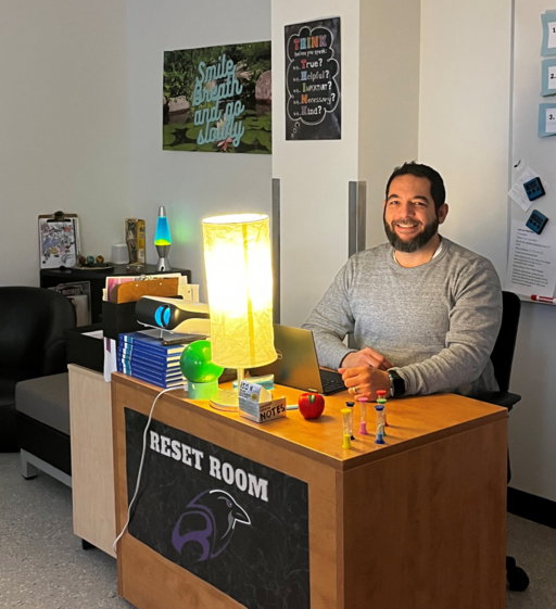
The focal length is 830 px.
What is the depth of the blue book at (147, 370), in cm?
257.4
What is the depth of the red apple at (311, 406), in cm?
217.2
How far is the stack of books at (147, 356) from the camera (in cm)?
255.9
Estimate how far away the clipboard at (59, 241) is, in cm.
532.0
